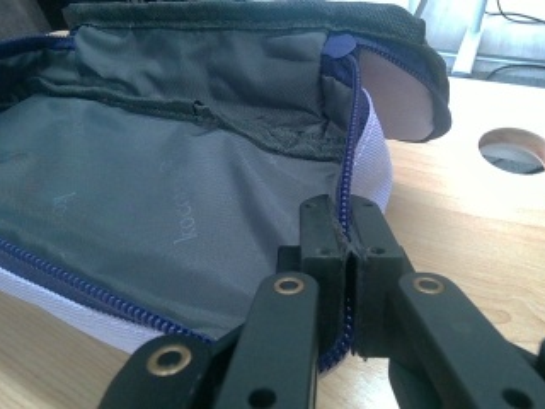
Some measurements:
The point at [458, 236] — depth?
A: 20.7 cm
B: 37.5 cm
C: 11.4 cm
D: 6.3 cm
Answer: A
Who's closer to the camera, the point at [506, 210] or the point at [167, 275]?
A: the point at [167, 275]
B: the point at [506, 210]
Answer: A
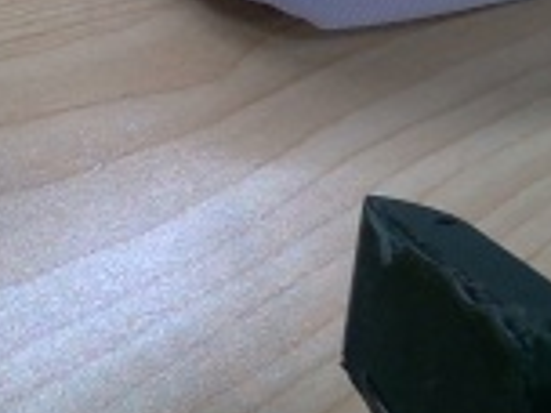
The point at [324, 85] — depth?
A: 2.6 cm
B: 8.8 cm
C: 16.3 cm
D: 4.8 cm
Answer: C
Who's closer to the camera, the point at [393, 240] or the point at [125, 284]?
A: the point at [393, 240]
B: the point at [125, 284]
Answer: A
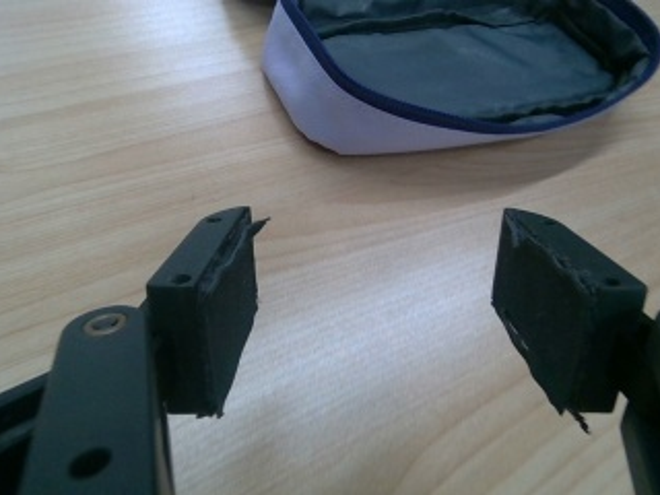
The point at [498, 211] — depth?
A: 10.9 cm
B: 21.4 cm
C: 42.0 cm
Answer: B
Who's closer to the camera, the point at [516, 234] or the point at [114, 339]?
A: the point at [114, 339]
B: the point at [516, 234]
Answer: A
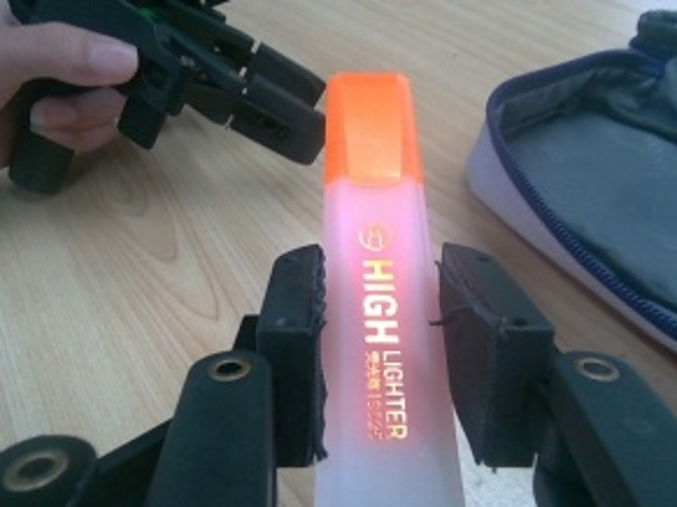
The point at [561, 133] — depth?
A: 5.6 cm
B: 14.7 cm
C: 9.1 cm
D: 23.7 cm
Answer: D
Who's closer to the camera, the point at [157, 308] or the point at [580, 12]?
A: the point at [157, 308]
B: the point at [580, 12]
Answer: A
